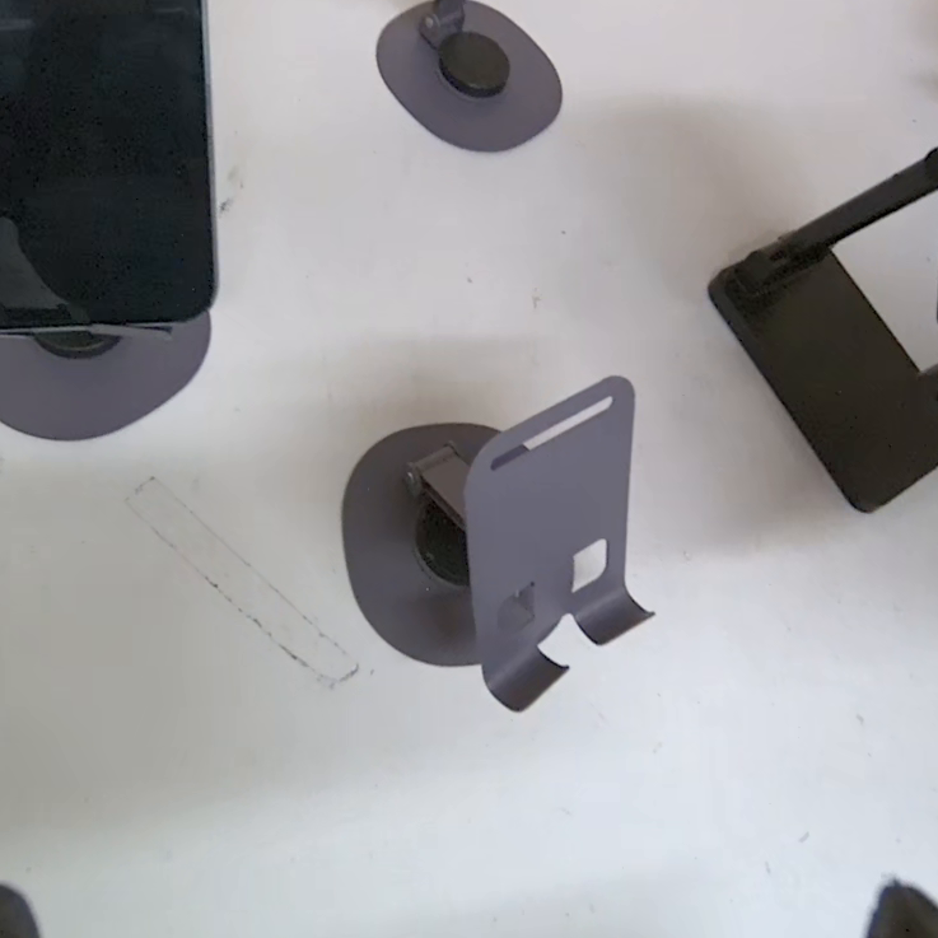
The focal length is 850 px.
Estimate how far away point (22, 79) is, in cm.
20.5
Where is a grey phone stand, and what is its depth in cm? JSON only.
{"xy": [471, 507], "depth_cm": 21.4}
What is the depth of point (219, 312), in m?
0.311
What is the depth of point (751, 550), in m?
0.331
